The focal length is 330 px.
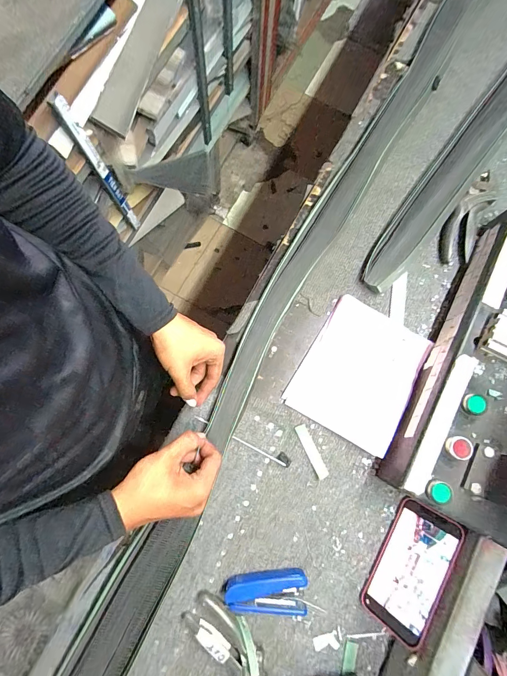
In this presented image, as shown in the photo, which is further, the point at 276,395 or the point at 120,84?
the point at 120,84

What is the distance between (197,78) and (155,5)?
22.1 cm

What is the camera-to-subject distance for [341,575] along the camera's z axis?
18.77 inches

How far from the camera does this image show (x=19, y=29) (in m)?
0.476

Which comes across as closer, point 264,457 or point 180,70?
point 264,457

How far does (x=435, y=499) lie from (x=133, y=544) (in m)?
0.415

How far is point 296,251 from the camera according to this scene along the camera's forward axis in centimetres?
55.8

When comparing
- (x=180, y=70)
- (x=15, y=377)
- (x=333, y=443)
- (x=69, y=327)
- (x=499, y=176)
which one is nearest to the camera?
(x=15, y=377)

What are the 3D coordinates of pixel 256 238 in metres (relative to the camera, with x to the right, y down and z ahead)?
(0.016, -0.475, 1.594)

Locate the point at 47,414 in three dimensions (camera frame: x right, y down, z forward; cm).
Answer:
(-17.3, 6.4, 28.0)

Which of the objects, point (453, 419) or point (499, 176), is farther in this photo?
point (499, 176)

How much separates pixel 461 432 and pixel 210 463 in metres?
0.325

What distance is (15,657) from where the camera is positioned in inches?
49.68

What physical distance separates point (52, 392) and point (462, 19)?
0.915 meters

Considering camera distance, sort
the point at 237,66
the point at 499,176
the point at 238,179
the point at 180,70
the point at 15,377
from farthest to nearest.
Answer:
the point at 238,179, the point at 237,66, the point at 180,70, the point at 499,176, the point at 15,377

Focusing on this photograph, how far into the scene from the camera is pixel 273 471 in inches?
19.81

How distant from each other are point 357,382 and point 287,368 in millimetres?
113

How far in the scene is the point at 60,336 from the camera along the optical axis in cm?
29.3

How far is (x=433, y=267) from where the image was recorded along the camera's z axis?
0.552m

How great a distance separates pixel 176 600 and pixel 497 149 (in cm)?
88.9

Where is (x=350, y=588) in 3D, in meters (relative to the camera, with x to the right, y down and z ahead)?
(0.137, 0.354, 0.473)

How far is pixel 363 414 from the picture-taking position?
0.514 m

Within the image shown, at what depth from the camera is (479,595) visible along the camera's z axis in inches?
15.69
